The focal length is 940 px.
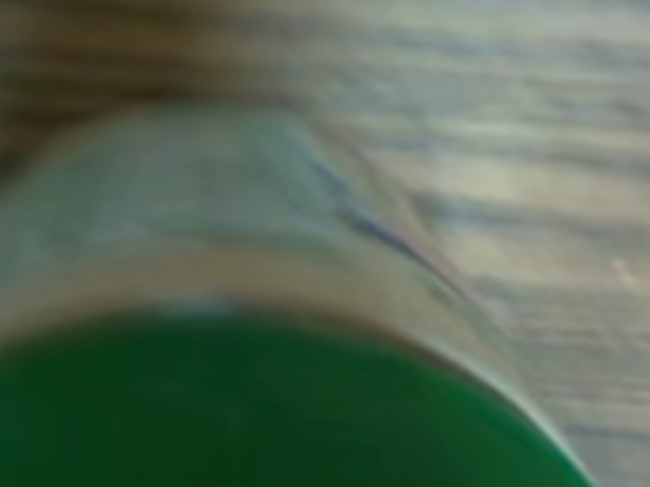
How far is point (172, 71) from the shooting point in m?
0.116

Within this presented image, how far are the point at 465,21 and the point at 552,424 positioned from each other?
0.059m

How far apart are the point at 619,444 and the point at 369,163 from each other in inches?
2.27

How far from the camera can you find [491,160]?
0.415ft

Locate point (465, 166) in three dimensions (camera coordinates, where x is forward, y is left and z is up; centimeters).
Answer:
(12.6, -1.8, 1.0)

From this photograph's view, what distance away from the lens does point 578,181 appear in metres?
0.129

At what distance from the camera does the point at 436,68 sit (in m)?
0.121

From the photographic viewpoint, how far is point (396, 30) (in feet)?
0.388

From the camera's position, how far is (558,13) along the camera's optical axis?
0.395 ft

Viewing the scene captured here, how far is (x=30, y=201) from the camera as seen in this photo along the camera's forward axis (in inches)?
4.36

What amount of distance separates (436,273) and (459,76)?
0.089ft

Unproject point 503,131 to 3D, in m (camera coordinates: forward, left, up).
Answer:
(0.125, -0.022, 0.014)

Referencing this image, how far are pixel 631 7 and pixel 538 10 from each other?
11mm

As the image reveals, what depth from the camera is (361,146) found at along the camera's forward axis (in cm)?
12.3

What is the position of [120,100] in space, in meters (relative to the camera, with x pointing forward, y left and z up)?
(0.116, 0.026, 0.018)

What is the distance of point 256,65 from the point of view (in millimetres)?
117
